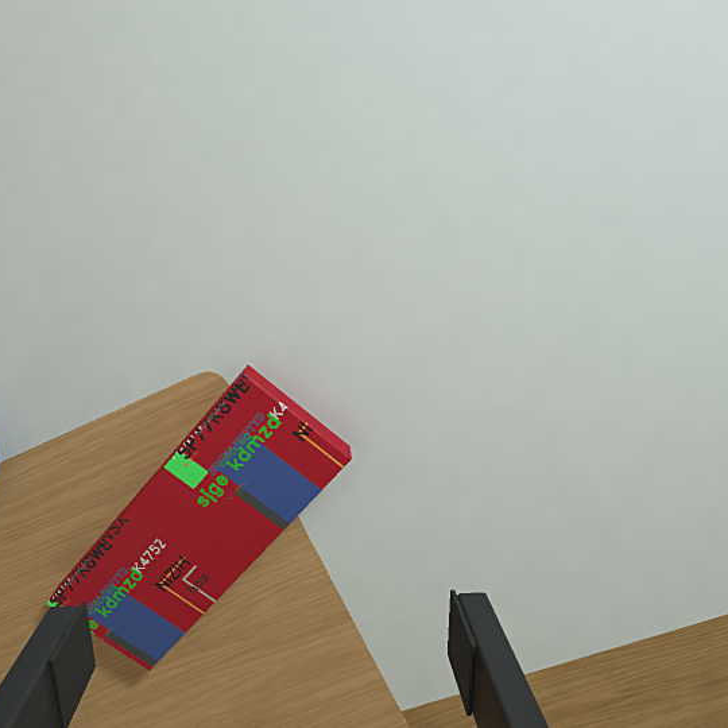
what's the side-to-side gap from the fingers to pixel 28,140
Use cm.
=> 15.2 cm left or so.
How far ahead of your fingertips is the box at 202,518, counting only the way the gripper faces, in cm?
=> Close to 22.8 cm.
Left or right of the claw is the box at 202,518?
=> Left!
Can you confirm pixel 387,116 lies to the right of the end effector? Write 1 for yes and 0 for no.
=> 1
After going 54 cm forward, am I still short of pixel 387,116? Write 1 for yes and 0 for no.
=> 0
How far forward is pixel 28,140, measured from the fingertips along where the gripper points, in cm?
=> That'd be 25.0 cm.
